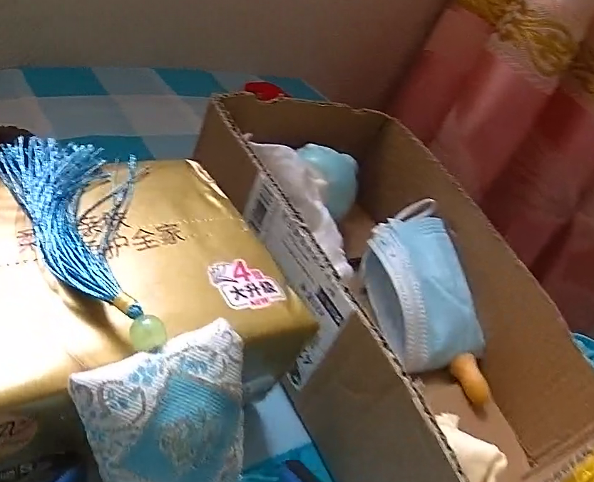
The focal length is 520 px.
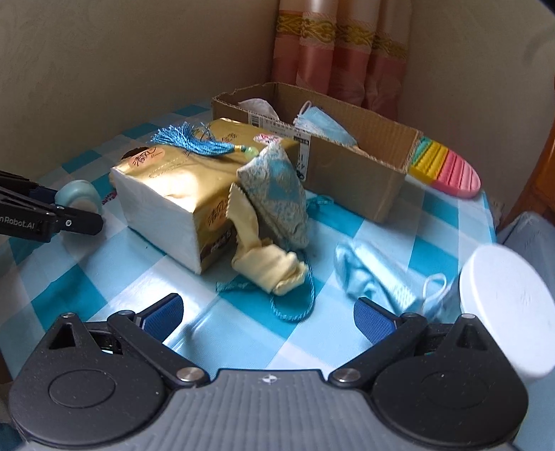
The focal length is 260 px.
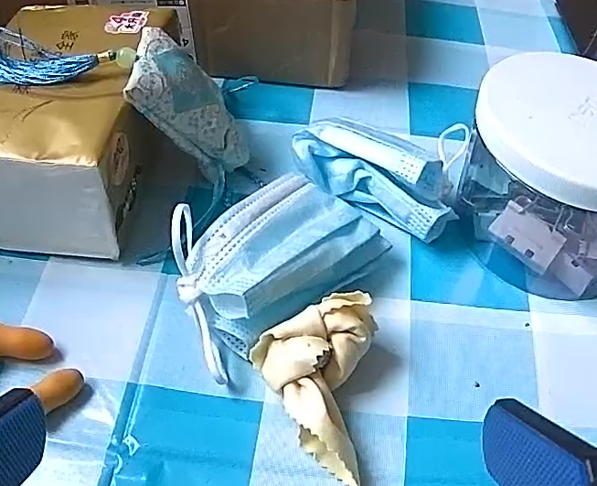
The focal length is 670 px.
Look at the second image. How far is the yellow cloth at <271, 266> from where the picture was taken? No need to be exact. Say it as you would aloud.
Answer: seven inches
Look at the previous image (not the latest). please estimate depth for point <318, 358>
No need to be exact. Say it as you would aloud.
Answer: six inches
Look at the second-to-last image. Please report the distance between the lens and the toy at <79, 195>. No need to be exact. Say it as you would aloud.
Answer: seven inches
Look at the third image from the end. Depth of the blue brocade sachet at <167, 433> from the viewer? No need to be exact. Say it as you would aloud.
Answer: five inches
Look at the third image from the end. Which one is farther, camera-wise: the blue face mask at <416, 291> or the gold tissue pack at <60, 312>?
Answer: the blue face mask
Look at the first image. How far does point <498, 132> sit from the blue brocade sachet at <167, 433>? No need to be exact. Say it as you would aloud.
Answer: seventeen inches
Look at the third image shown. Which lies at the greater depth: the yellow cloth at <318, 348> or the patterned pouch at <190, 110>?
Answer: the patterned pouch
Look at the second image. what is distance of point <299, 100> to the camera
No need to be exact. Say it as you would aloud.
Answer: fourteen inches
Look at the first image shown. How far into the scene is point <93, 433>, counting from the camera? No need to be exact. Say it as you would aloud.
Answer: five inches
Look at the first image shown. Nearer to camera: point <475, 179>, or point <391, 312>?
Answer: point <391, 312>
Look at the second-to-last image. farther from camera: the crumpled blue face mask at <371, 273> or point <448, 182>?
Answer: point <448, 182>
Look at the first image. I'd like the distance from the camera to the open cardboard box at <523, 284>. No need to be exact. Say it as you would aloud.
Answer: eleven inches
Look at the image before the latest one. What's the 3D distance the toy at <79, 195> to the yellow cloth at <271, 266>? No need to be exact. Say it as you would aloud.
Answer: seven inches
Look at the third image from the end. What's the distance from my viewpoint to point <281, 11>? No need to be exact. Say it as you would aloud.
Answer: eighteen inches
